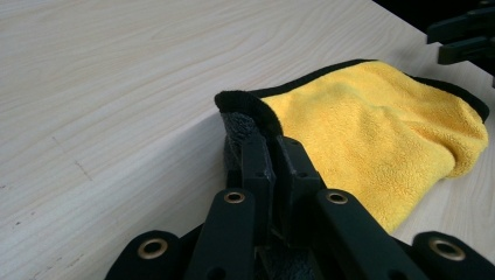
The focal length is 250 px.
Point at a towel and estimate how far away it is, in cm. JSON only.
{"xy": [387, 125], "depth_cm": 23.3}
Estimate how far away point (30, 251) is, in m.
0.138
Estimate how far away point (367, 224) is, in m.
0.061
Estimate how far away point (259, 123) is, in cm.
14.4
